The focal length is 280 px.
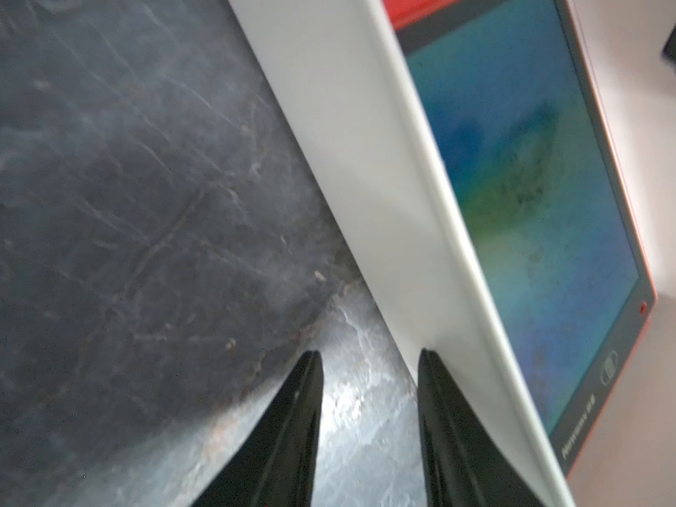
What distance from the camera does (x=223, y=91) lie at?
4.37 inches

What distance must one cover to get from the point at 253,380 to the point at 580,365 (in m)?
0.14

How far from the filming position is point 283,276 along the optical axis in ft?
0.38

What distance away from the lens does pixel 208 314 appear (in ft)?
0.34

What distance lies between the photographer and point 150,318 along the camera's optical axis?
3.88 inches

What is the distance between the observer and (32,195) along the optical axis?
9.1 cm

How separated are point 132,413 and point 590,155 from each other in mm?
205

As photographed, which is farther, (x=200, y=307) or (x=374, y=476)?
(x=374, y=476)

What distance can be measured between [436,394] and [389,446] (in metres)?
0.07

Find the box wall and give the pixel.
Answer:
(352,153)

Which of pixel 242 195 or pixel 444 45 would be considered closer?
pixel 444 45

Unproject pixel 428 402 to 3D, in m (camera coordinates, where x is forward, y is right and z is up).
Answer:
(0.074, 0.024, -0.037)

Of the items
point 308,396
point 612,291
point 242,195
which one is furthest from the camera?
point 612,291

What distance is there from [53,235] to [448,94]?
129mm

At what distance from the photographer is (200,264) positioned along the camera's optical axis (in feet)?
0.34

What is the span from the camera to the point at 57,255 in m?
0.09

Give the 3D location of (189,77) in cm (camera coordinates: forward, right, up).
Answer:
(10.7, -5.3, 6.0)

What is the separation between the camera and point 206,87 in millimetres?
109
